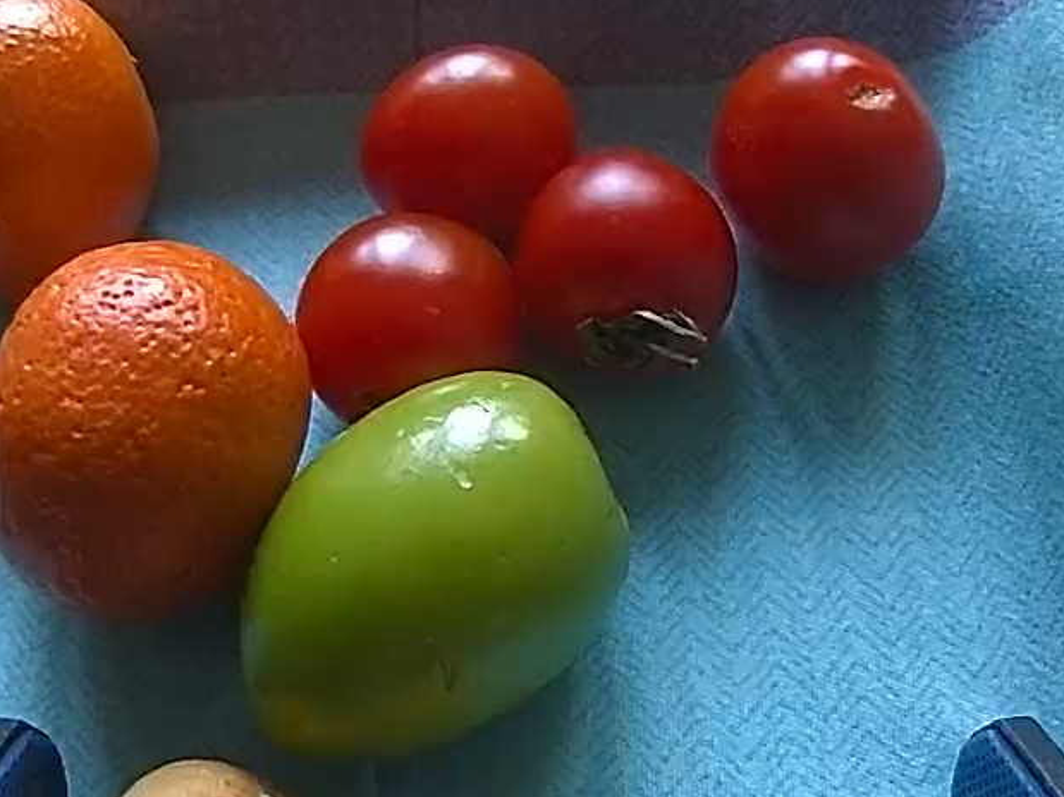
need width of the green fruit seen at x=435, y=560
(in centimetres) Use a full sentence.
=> To grasp the green fruit seen at x=435, y=560, the gripper must open about 4.0 cm.
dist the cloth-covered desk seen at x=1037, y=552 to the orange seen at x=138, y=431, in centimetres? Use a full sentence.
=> Between the cloth-covered desk seen at x=1037, y=552 and the orange seen at x=138, y=431, the distance is 10.1 cm.
